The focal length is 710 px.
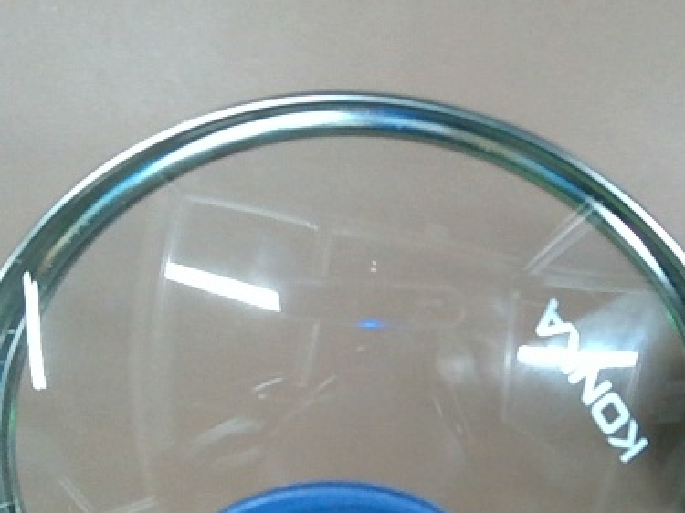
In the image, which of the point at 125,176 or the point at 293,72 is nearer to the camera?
the point at 125,176

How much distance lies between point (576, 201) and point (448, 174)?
0.292 metres

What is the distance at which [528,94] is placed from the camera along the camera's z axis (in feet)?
1.542

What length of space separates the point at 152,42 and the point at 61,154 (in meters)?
0.097

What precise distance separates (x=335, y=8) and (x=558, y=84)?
152mm

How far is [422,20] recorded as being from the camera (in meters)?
0.470

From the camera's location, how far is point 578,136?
471mm

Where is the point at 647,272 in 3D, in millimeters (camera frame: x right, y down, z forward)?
(70, 4, 158)

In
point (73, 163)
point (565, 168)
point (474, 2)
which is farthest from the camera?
point (73, 163)

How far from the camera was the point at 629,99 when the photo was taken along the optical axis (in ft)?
1.526

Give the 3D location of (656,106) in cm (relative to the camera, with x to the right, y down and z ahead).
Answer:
(20.8, -9.9, 46.4)

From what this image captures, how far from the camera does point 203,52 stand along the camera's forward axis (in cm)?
48.3

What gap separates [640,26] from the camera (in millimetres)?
459

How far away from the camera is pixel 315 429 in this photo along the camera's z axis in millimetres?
471

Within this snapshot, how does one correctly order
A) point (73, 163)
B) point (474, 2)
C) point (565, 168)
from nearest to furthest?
point (565, 168)
point (474, 2)
point (73, 163)

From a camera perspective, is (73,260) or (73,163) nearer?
(73,260)

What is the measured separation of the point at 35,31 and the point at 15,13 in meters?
0.016

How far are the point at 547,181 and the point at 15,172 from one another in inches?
17.20

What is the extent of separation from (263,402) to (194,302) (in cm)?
8.4

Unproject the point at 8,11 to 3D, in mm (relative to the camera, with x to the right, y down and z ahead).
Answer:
(-213, -155, 489)

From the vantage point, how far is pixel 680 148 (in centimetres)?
46.6

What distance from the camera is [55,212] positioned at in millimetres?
157

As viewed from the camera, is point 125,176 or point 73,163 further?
point 73,163
